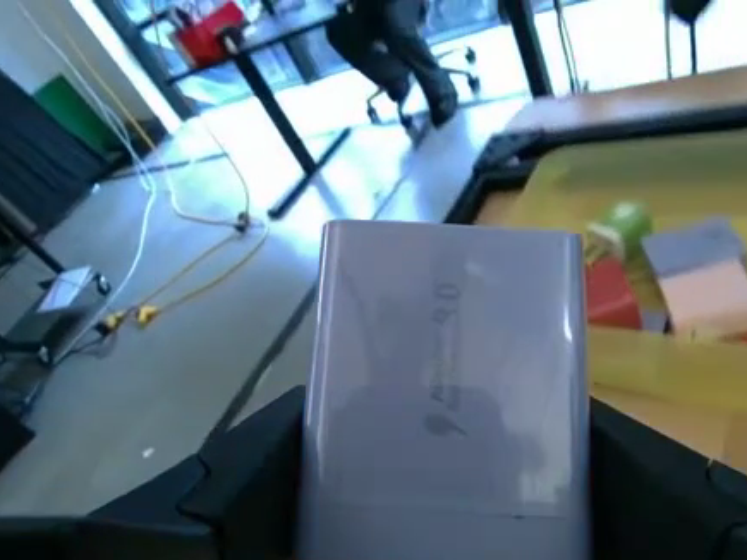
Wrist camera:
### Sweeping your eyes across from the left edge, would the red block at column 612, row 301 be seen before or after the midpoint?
After

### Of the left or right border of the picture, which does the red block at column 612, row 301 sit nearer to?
Right

